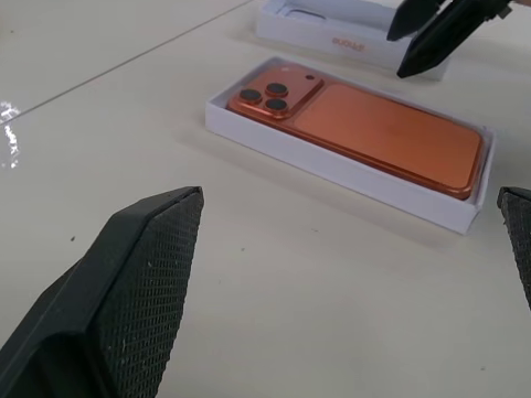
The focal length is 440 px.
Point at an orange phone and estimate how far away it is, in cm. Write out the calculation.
Pixel: (420, 147)
Edge pixels: (249, 83), (479, 168)
Apparent size = √((479 - 249)² + (168 - 83)²) = 245 px
Physical size ≈ 15.3 cm
Distance from the camera = focal length × physical size / apparent size = 440 × 15.3 / 245 = 27.5 cm
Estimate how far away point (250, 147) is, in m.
0.269
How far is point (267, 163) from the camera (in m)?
0.261
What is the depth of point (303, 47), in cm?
39.7
